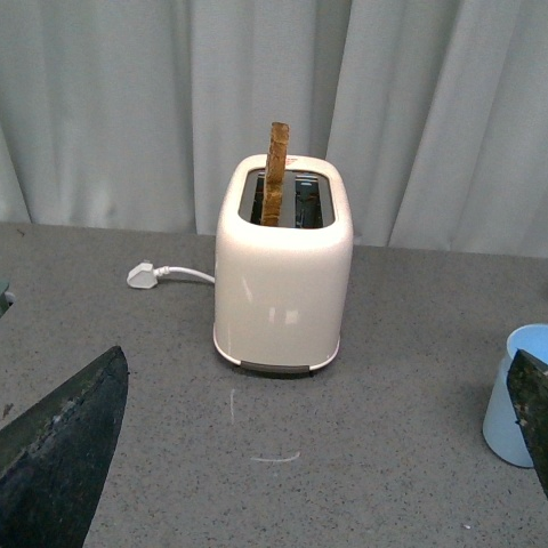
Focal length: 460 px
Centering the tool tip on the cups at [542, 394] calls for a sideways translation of 44 mm to the right.
